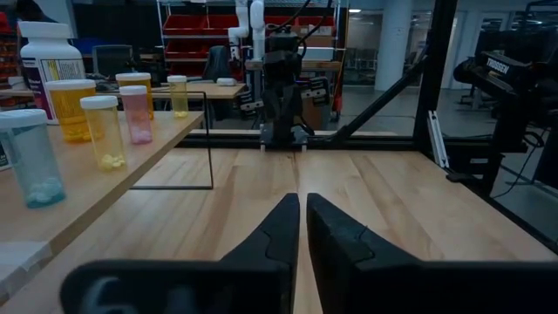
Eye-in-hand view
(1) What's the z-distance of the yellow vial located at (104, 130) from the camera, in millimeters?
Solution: roughly 236 mm
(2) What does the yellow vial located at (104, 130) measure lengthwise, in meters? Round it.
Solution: roughly 0.06 m
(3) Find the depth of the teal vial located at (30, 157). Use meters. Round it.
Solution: roughly 0.18 m
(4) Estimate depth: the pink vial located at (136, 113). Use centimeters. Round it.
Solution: roughly 31 cm
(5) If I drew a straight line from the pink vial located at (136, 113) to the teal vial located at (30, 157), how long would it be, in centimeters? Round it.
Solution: roughly 13 cm
